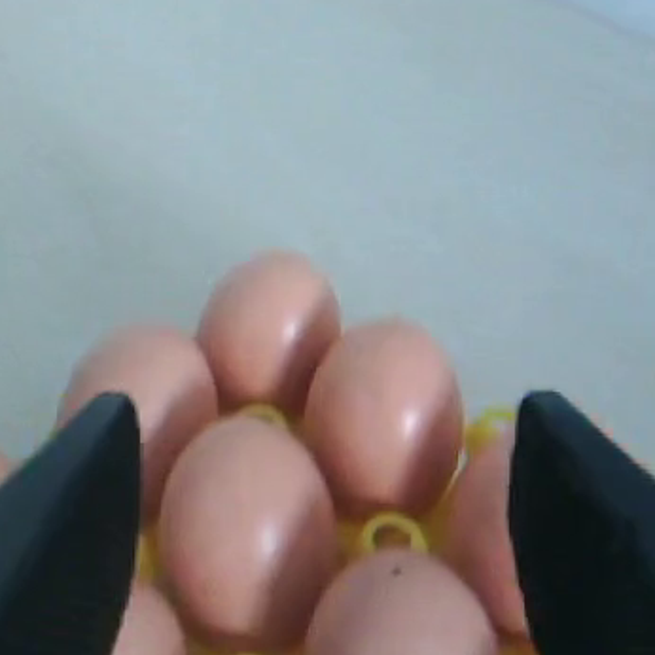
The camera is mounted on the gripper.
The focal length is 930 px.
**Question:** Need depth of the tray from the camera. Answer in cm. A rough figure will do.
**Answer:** Roughly 23 centimeters

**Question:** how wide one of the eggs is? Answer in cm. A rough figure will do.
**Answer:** Roughly 4 centimeters

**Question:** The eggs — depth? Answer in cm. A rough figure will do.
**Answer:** Roughly 21 centimeters

